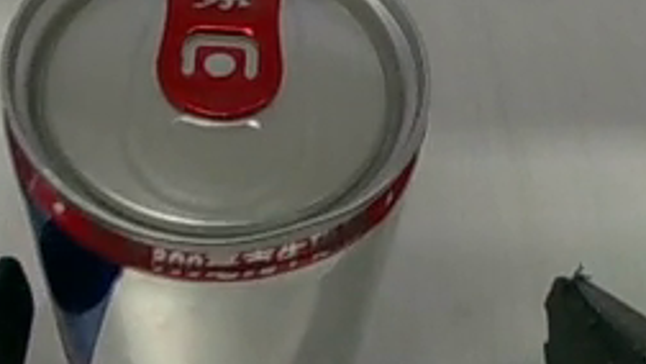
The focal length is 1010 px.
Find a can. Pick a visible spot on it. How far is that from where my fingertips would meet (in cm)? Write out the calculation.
Where the fingertips would meet: pixel (284, 295), depth ≈ 14.9 cm
Can: pixel (216, 85), depth ≈ 11.8 cm
Ahead = object depth - fingertip depth = 11.8 - 14.9 = -3.1 cm
Right of the fingertips ≈ -0.7 cm
Down from the fingertips ≈ -2.8 cm
Total distance = √(ahead² + right² + down²) = √((-3.1)² + (-0.7)² + (-2.8)²) = 4.2 cm
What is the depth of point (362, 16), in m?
0.128
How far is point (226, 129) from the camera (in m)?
0.116
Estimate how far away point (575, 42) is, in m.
0.306
